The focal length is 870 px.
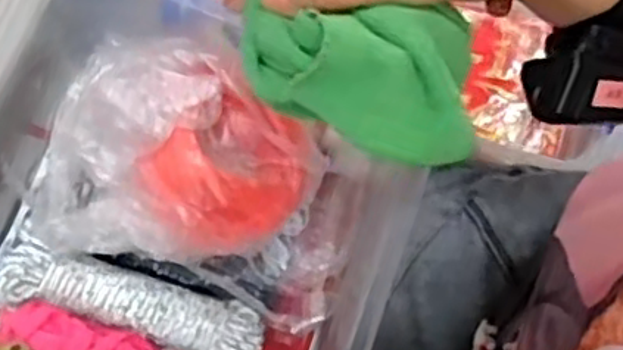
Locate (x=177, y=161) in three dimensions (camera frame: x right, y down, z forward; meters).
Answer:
(-0.072, -0.008, 0.468)

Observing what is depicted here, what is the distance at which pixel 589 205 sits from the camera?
1.183ft

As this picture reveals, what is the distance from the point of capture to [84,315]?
1.680 feet

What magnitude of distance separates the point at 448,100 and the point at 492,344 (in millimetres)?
203

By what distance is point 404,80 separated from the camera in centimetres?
37.9

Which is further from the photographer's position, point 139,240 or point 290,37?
point 139,240

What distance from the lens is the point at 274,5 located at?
0.383m

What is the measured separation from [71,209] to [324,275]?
157 mm

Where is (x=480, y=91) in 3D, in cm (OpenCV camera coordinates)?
(19.9, -9.8, 102.6)

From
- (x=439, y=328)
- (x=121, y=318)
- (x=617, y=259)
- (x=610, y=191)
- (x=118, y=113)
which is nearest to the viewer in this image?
(x=617, y=259)

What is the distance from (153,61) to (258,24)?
10.0 cm

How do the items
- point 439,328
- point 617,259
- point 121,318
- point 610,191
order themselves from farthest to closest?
point 439,328, point 121,318, point 610,191, point 617,259

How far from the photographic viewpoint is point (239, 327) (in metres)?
0.522

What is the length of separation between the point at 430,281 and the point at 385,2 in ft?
0.855

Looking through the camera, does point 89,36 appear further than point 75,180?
Yes

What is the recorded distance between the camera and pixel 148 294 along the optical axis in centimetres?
51.6

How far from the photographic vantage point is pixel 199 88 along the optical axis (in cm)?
46.1

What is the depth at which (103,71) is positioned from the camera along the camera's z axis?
0.467 metres

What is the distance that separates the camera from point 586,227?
0.346 metres

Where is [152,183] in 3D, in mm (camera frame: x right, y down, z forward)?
(-86, 4, 471)

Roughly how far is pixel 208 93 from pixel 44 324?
0.161 meters

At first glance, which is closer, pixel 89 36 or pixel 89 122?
pixel 89 122

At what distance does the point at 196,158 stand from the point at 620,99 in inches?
8.42
